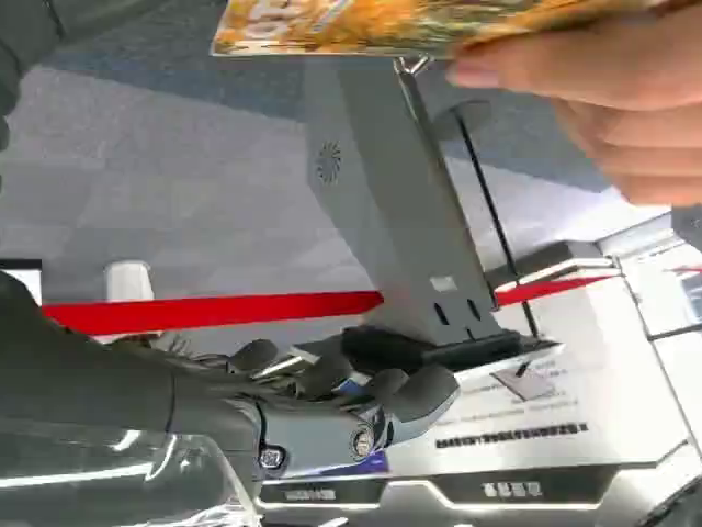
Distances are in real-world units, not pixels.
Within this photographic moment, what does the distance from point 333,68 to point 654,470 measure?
456.0 cm

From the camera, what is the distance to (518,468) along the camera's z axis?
4866mm

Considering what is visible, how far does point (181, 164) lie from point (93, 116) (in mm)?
425

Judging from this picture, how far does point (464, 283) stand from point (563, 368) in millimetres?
4227

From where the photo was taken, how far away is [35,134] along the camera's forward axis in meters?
1.447

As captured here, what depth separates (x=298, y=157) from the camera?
6.660ft

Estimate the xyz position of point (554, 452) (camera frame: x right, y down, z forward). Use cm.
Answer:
(193.2, 181.2, 465.3)

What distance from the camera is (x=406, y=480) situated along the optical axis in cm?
567.5

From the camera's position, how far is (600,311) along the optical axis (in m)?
4.685

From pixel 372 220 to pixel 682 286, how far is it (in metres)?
5.256

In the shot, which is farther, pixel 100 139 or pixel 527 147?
pixel 527 147

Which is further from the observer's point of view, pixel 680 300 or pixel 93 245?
pixel 680 300

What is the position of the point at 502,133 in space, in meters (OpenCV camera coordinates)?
(0.722, -0.623, 2.336)

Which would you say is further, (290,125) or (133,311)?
(290,125)

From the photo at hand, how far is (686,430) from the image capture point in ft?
15.481

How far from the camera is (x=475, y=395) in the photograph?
5.228 meters

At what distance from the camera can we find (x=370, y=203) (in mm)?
983
